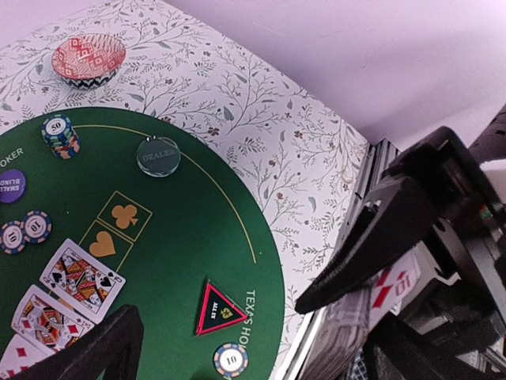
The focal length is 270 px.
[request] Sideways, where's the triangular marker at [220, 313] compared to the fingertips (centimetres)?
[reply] Looks like 3.6 cm to the left.
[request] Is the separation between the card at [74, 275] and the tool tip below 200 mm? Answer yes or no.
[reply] No.
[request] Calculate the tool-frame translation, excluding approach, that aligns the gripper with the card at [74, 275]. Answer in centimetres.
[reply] You'd move 19.1 cm to the left and 10.1 cm down.
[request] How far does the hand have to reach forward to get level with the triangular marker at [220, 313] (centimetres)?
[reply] Estimated 13.3 cm.
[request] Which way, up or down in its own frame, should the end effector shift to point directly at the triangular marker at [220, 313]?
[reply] It's down in the gripper's frame.
